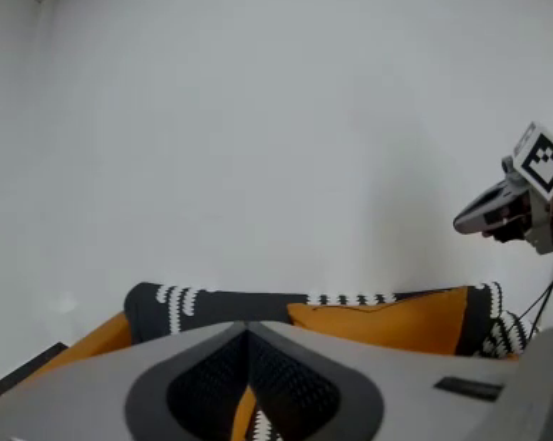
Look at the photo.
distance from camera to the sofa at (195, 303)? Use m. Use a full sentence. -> The camera is separated from the sofa at (195, 303) by 0.74 meters.
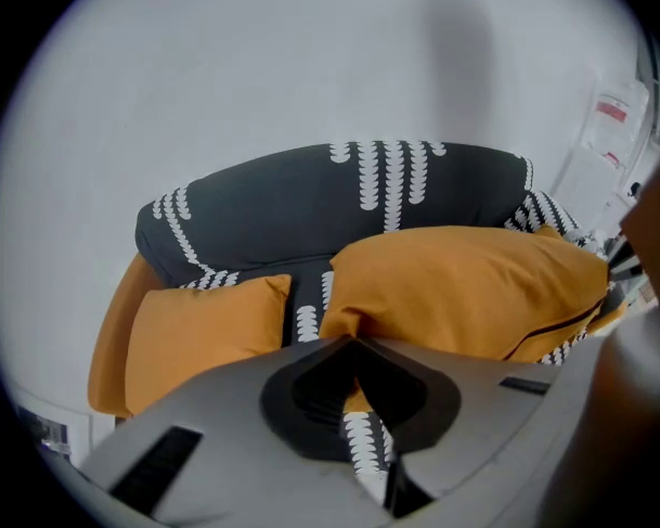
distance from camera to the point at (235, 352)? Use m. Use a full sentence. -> The camera is separated from the point at (235, 352) by 0.22 meters.
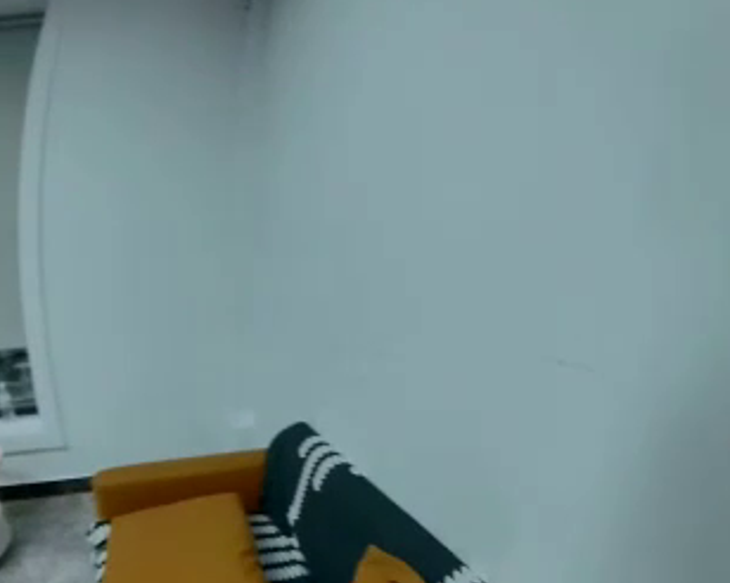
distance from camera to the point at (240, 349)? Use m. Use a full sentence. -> The camera is separated from the point at (240, 349) by 1.61 meters.
